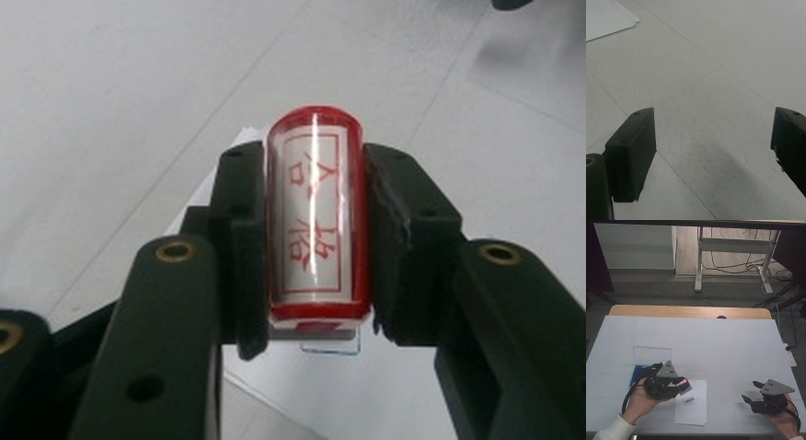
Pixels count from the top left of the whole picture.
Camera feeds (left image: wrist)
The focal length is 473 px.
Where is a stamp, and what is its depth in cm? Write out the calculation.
Location: (317, 217)
Edges: (312, 106), (320, 330)
Apparent size = √((320 - 312)² + (330 - 106)²) = 224 px
True size ≈ 4.9 cm
Depth = focal length · true size / apparent size = 473 · 4.9 / 224 = 10.3 cm
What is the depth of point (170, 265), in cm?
7.6
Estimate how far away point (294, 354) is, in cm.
18.7
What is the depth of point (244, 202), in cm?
8.9
